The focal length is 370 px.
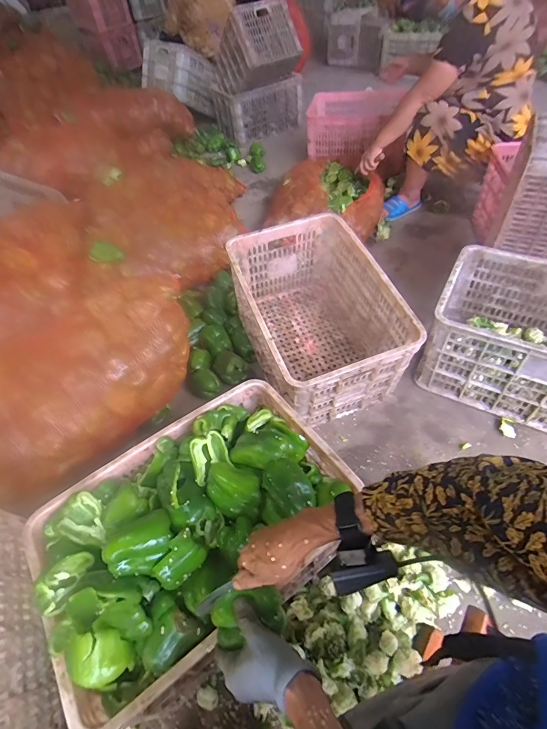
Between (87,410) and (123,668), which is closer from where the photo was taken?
(123,668)

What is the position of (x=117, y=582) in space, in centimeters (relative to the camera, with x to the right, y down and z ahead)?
(-23.0, 32.2, 54.3)

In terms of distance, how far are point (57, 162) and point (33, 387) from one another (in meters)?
1.775

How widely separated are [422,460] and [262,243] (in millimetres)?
826

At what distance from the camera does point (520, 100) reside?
5.801 feet

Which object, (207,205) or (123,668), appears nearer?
(123,668)

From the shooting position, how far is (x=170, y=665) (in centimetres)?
51.1

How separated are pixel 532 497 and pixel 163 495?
0.539 m

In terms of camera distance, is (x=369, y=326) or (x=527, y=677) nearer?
(x=527, y=677)

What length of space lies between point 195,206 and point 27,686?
1.604 meters

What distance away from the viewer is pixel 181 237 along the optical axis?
153.6cm

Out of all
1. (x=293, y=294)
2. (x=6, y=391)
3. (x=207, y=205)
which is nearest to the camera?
(x=6, y=391)

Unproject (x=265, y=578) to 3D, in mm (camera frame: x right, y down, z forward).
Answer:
(-10, 255, 437)

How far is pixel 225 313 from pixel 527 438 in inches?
42.41

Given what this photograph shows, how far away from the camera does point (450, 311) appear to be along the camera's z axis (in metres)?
1.304

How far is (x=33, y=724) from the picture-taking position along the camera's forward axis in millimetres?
567

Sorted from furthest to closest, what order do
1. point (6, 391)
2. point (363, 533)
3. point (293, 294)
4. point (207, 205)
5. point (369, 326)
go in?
1. point (207, 205)
2. point (293, 294)
3. point (369, 326)
4. point (6, 391)
5. point (363, 533)

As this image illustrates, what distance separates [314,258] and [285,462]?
904 millimetres

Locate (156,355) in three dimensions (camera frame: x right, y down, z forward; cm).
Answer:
(-30.7, -2.3, 95.8)

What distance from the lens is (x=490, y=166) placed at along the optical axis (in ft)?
6.261

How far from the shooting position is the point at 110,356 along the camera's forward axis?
902mm

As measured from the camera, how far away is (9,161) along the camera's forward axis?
2038 mm

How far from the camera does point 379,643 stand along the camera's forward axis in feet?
2.318
